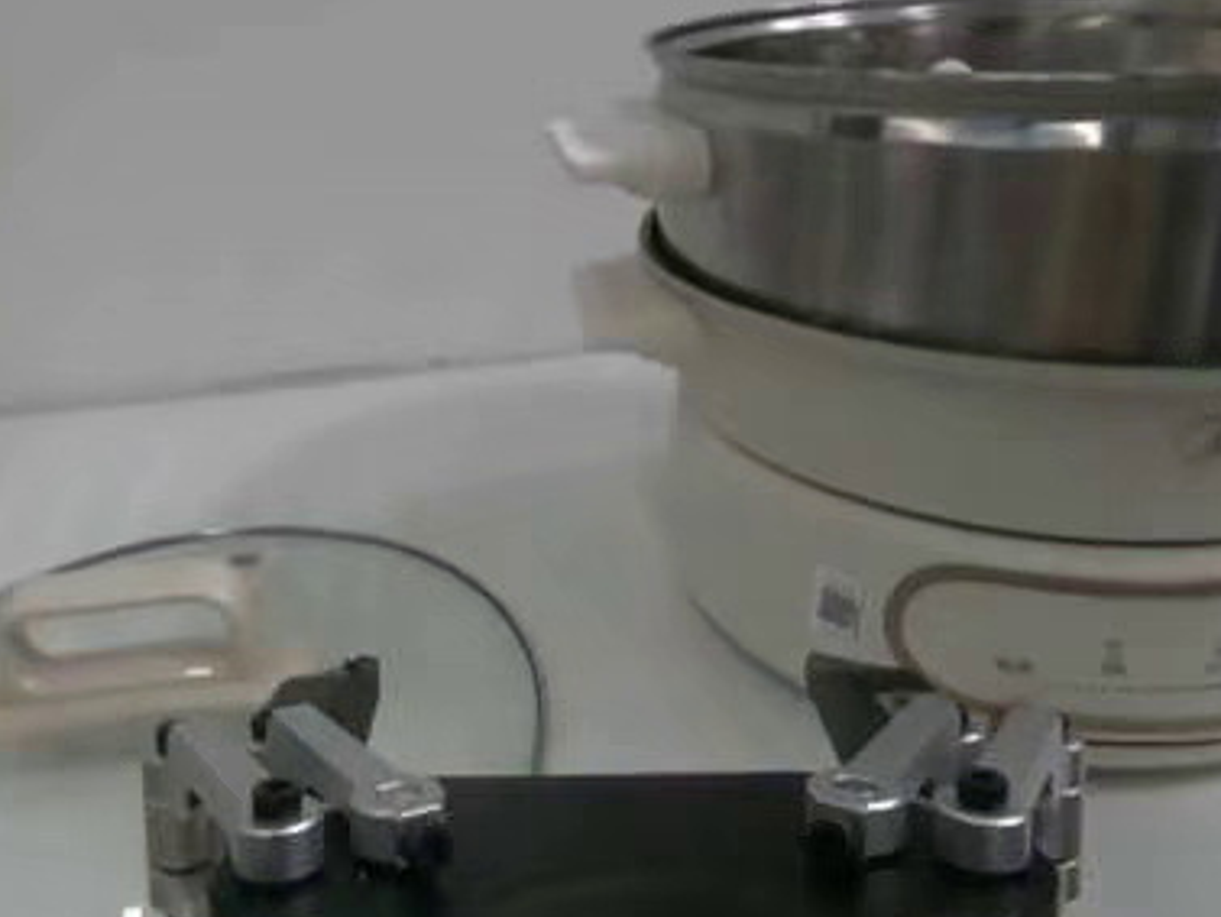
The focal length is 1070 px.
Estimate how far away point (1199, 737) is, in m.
0.319
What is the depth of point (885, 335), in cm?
29.9
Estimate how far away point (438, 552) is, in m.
0.493
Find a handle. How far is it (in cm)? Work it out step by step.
Pixel: (629, 147)
Endpoints: (555, 150), (707, 150)
Size in the image = 707 - 555 = 152 px
True size ≈ 5.0 cm
Distance = focal length · true size / size in the image = 1070 · 5.0 / 152 = 35.2 cm
